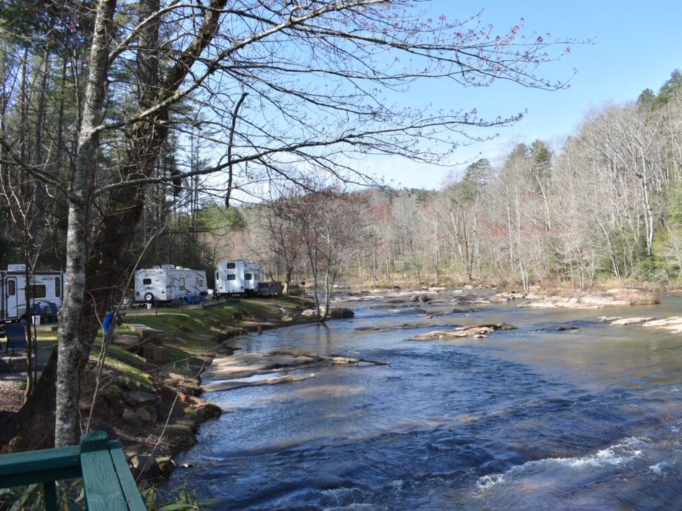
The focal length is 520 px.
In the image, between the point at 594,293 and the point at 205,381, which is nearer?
the point at 205,381

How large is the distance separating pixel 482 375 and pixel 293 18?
43.4 feet

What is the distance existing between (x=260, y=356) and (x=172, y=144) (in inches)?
552

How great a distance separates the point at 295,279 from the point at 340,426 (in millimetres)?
57920

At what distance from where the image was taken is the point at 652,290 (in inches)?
1420

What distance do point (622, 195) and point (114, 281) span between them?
177ft

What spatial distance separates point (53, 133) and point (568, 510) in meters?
8.01

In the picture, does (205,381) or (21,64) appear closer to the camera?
(21,64)

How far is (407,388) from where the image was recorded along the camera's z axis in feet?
45.9

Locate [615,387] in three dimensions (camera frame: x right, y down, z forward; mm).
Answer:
(7076, 3409, 13148)

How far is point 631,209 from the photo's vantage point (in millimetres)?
51529

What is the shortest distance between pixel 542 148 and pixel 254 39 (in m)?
70.9

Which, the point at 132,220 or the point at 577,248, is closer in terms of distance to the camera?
the point at 132,220

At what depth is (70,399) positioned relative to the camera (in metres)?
4.40

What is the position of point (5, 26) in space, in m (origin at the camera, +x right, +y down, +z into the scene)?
(-3.43, -2.35, 5.42)

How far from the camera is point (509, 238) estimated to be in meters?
58.5

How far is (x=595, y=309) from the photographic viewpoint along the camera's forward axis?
32.9m

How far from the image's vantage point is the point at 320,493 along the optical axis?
7.68 meters

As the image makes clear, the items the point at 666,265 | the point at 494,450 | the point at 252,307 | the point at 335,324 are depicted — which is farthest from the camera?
the point at 666,265

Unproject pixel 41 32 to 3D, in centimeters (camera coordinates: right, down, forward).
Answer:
(-311, -232, 549)

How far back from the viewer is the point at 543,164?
63.5m

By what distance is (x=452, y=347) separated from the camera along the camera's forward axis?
67.7ft

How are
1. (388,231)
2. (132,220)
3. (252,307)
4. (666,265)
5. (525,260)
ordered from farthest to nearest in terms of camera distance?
(388,231)
(525,260)
(666,265)
(252,307)
(132,220)
